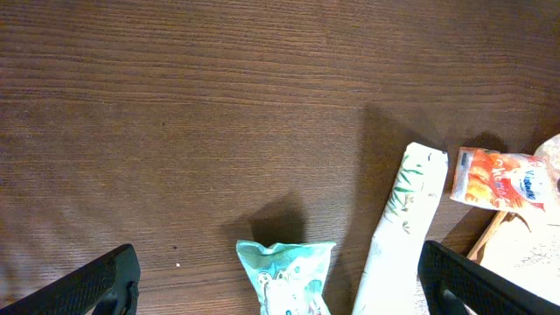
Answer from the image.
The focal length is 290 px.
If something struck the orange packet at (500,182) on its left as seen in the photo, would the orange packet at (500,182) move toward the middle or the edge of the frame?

The edge

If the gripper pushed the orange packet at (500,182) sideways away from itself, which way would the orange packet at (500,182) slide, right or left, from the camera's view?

Right

